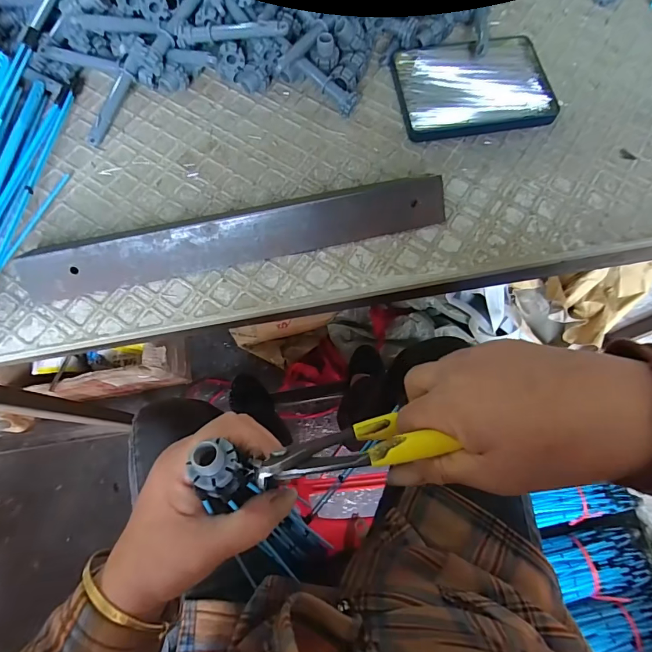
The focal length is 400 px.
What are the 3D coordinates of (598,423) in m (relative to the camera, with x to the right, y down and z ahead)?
(0.115, 0.041, 0.169)

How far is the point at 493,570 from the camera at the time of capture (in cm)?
37.3

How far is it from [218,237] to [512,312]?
0.729m

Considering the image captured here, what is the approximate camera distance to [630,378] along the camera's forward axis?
0.176m

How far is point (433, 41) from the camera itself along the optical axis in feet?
1.184

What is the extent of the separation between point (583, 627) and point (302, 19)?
113.4 centimetres

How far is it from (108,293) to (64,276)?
0.030 metres

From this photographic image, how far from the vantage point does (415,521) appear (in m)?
0.418

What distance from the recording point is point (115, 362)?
2.940ft

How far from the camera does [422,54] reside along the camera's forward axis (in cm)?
36.1

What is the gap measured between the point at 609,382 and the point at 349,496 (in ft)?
2.872

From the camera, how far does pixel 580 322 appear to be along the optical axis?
76.7 centimetres

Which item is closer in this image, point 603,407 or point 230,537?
point 603,407

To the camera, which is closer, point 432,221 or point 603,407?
point 603,407

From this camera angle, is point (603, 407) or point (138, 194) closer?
point (603, 407)

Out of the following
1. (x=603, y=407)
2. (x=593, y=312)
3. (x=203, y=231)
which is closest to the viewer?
(x=603, y=407)

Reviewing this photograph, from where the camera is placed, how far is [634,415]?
16.5cm

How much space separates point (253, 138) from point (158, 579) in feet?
1.071

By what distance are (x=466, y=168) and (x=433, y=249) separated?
3.24 inches

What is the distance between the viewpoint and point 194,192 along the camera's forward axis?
33.0 cm

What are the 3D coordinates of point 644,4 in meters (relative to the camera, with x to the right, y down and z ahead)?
(0.306, -0.309, 0.384)

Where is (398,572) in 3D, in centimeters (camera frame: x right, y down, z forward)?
(6.3, 21.5, 35.0)

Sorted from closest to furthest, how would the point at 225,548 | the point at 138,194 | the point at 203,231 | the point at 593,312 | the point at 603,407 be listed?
the point at 603,407
the point at 225,548
the point at 203,231
the point at 138,194
the point at 593,312
